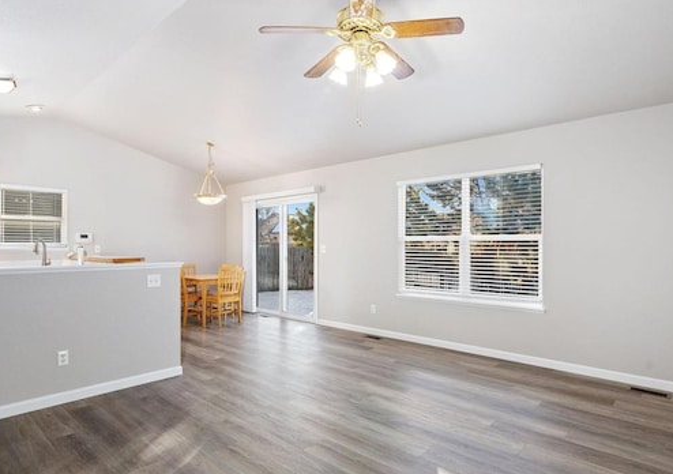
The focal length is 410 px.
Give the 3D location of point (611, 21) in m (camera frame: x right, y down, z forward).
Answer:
(1.84, -1.44, 2.74)

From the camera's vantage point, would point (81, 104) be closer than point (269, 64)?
No

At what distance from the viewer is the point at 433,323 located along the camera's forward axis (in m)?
5.14

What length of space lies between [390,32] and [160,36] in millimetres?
2511

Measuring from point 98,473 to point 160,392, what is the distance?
135 cm

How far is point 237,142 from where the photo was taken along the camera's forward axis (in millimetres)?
6257

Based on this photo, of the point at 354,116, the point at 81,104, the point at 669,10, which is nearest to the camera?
the point at 669,10

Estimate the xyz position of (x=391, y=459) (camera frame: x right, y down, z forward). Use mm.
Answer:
(334, 1343, 2386)

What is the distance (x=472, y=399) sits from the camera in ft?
10.8

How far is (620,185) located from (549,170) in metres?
0.68

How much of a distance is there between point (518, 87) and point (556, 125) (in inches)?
32.8

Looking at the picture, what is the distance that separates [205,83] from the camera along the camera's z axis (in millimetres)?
4633

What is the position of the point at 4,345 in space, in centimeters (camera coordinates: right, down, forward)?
(-253, 84, 324)

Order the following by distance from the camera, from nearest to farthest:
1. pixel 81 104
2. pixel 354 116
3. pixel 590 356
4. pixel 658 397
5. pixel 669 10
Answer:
pixel 669 10 → pixel 658 397 → pixel 590 356 → pixel 354 116 → pixel 81 104

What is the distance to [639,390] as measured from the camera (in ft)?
11.2

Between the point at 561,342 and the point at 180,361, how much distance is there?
3996 mm

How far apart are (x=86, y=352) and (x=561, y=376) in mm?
4388

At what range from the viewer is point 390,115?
4614 millimetres

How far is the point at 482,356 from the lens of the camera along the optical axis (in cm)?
460

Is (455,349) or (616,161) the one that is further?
(455,349)

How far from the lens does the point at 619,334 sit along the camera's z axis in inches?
145

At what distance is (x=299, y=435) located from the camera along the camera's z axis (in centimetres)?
274

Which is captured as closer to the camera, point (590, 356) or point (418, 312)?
point (590, 356)
